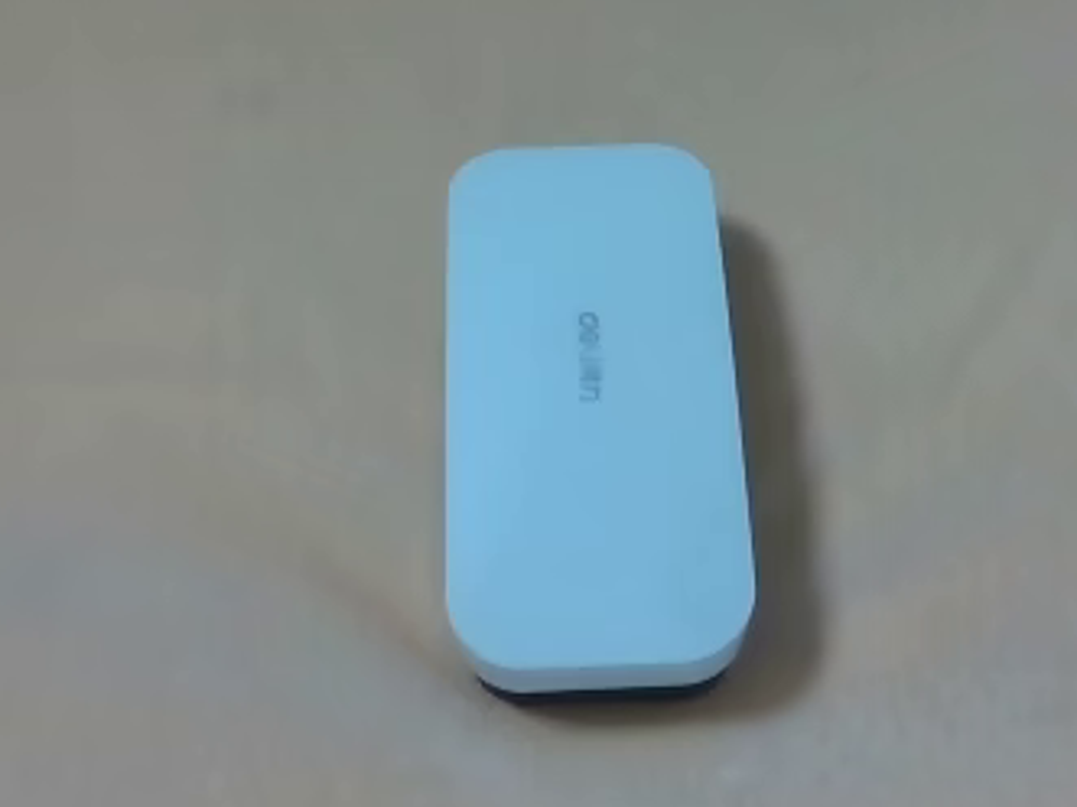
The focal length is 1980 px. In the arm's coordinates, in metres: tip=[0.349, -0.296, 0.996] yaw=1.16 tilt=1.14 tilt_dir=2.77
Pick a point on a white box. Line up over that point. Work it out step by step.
White box: at (590, 414)
Going straight down, the gripper lands: below the image
Offset right in the image ~ -0.014 m
Offset up in the image ~ 0.166 m
Image right, in the arm's axes = (cos(yaw), sin(yaw)) = (cos(1.16), sin(1.16)) = (0.399, 0.917)
Image up, in the arm's axes = (-sin(yaw), cos(yaw)) = (-0.917, 0.399)
Move = offset right * image right + offset up * image up = -0.014 * (0.399, 0.917) + 0.166 * (-0.917, 0.399) = (-0.158, 0.053) m
Target = tip + move = (0.349, -0.296) + (-0.158, 0.053) = (0.191, -0.243) m
Length of the move = sqrt((-0.158)**2 + 0.053**2) = 0.167 m
Lined up to begin with (within 0.02 m)? 0.167 >= 0.02, so no
